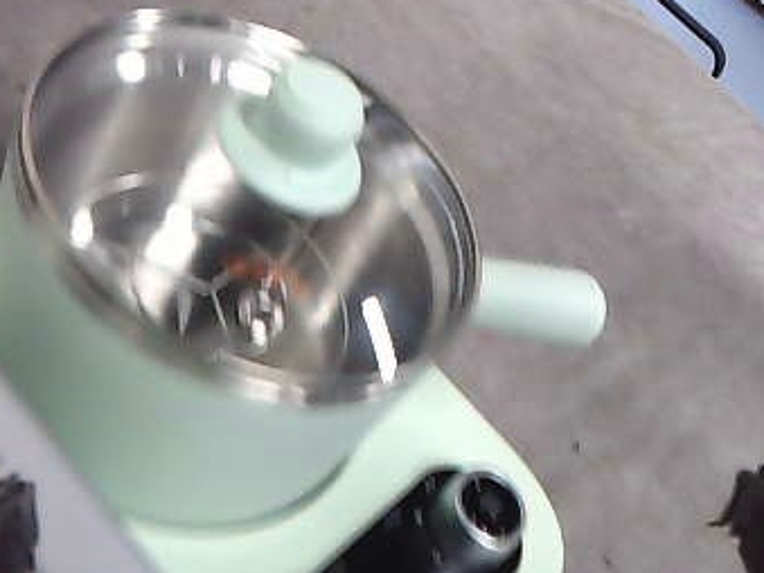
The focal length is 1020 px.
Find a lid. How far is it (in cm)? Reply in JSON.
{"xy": [240, 201], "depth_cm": 31.1}
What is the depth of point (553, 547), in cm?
41.6
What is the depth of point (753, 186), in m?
0.825
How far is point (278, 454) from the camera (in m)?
0.318
